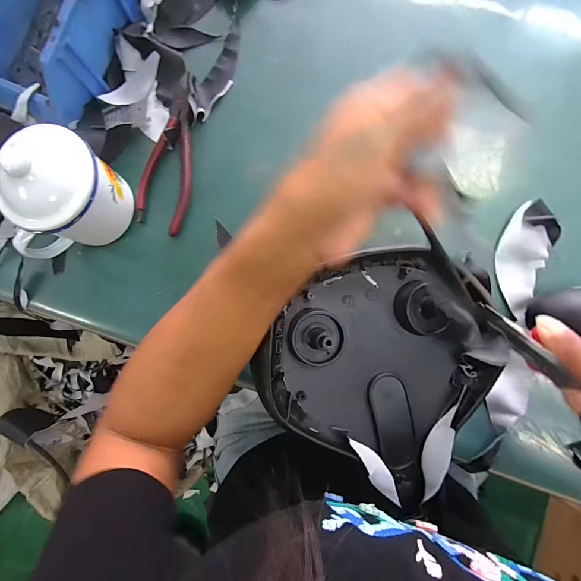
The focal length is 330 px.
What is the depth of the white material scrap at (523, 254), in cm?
29.0
